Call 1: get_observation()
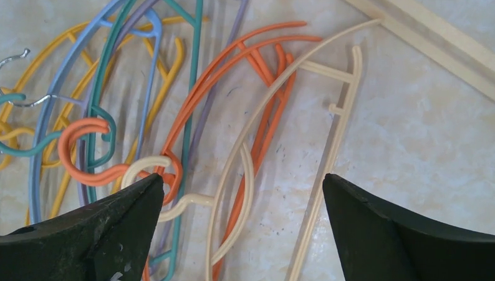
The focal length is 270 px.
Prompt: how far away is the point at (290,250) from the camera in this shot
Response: 0.302 metres

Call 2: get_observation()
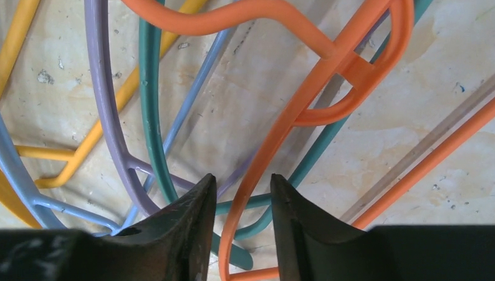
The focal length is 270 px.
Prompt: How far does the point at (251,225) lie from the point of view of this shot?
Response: 0.181 metres

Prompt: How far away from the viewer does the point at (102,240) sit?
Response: 0.039 metres

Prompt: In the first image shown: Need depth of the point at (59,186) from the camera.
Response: 0.325 metres

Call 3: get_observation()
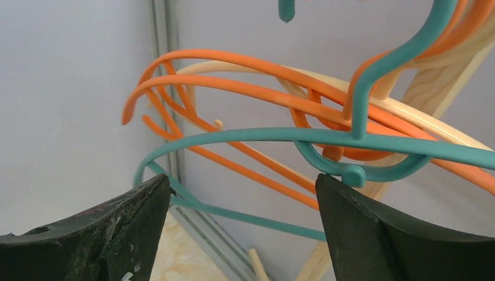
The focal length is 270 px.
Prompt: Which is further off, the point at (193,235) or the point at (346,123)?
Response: the point at (193,235)

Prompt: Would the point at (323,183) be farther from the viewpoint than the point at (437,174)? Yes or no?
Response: no

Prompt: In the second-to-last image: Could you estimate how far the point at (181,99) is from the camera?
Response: 0.151 metres

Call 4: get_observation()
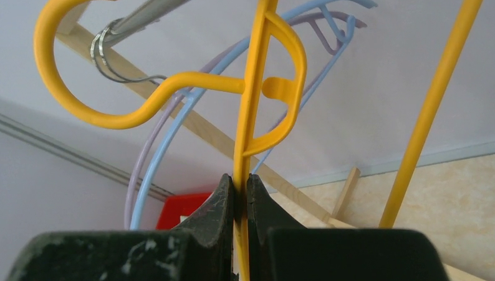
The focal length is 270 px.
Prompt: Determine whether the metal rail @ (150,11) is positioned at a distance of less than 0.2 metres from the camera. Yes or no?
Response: yes

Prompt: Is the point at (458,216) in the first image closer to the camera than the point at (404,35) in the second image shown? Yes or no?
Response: no

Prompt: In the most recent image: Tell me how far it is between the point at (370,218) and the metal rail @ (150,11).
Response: 0.566 metres

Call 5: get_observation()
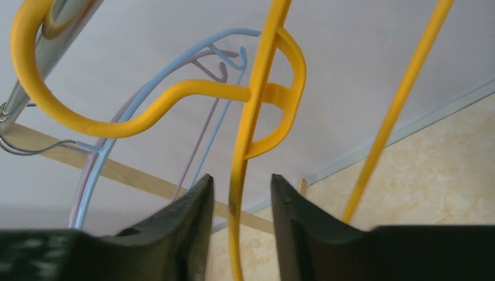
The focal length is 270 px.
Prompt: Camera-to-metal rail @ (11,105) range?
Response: 0.187 metres

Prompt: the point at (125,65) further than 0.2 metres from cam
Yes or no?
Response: yes

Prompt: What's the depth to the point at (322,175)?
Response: 0.644 metres

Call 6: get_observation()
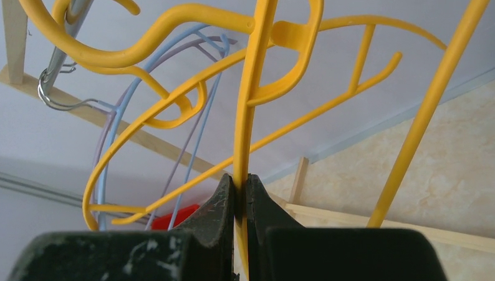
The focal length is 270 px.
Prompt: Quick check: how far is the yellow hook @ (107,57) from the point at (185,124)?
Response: 0.542 metres

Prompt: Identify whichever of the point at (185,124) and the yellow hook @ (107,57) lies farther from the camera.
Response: the point at (185,124)

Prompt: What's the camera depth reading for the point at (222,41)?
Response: 0.457 metres

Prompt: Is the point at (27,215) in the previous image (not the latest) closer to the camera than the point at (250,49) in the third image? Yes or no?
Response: no

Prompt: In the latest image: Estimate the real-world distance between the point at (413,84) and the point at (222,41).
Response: 0.389 metres

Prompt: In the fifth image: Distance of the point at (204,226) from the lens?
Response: 0.105 metres

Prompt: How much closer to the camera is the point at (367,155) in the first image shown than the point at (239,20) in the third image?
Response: 0.063 metres

